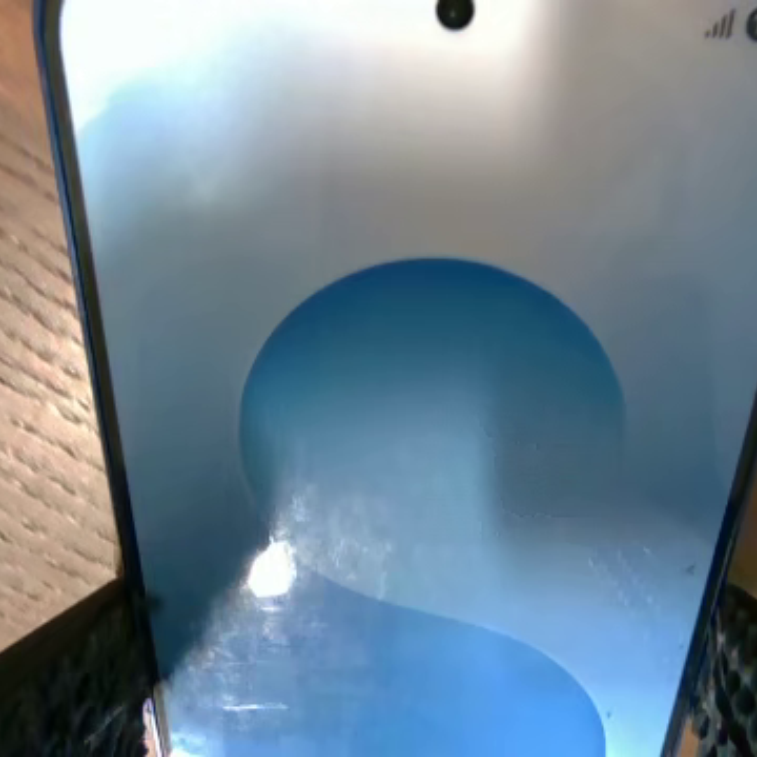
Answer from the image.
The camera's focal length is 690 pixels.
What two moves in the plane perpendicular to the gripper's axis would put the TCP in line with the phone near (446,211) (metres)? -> You'd go 0.003 meters right and 0.057 meters up.
